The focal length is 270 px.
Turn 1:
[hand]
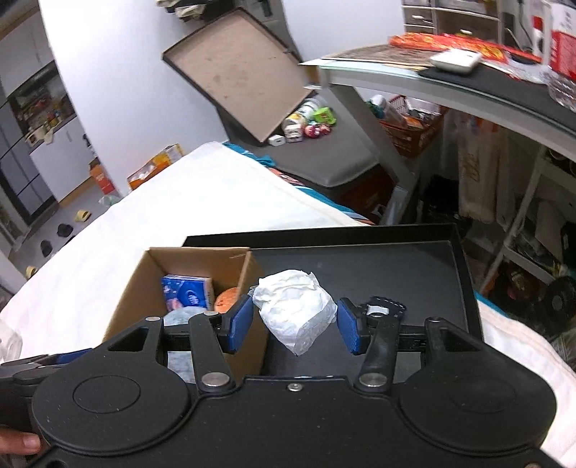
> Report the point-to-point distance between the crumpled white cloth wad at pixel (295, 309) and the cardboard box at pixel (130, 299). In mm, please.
~246 mm
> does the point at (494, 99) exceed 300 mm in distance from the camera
no
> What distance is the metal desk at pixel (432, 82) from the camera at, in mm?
~207 mm
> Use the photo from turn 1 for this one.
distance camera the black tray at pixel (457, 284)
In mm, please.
~284 mm
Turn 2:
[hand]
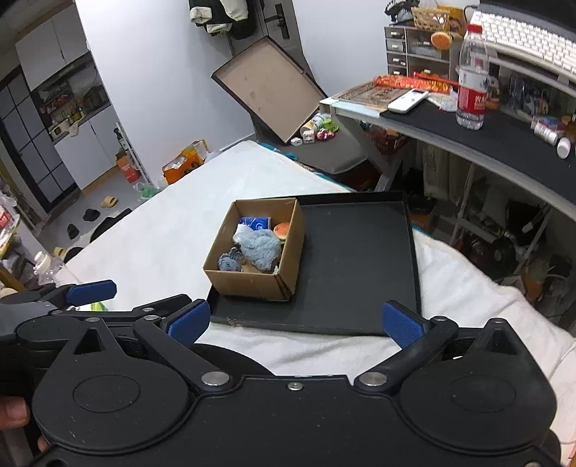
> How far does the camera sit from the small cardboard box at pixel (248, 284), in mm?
~468 mm
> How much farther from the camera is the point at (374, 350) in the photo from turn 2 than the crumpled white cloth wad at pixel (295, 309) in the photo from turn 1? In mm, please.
281 mm
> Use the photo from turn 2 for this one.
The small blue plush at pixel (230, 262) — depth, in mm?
~530 mm
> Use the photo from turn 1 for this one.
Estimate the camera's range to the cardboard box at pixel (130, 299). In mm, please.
~268 mm
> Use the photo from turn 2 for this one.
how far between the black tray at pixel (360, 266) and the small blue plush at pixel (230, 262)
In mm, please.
~262 mm
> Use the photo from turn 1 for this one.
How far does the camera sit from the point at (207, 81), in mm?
~626 mm
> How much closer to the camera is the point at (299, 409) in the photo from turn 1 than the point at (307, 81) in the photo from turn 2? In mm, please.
993 mm
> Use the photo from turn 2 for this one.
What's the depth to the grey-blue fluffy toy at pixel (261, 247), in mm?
~519 mm
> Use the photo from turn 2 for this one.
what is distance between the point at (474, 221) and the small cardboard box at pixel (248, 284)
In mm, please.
~743 mm
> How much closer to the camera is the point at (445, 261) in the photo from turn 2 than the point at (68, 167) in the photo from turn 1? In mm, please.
1381 mm
